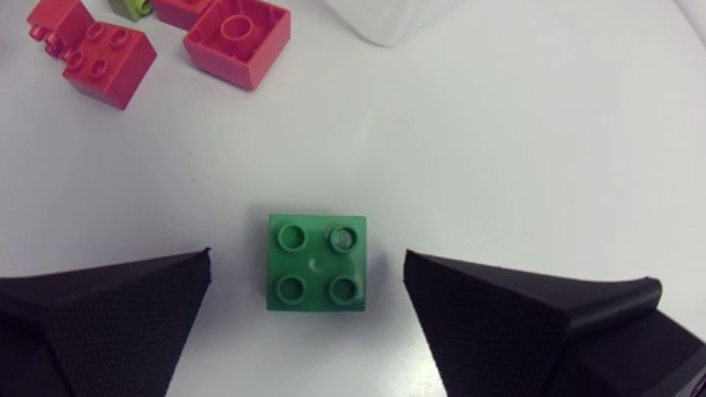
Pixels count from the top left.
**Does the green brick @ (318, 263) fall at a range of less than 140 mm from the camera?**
yes

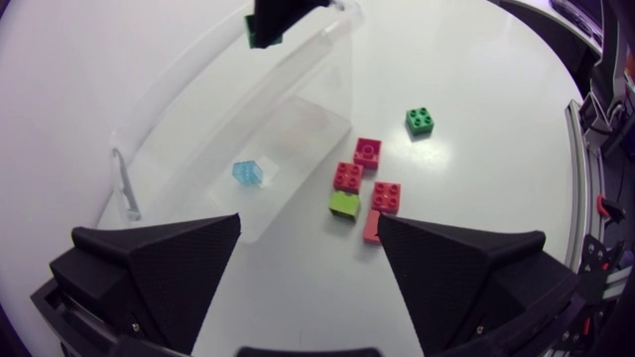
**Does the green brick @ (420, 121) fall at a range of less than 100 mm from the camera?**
no

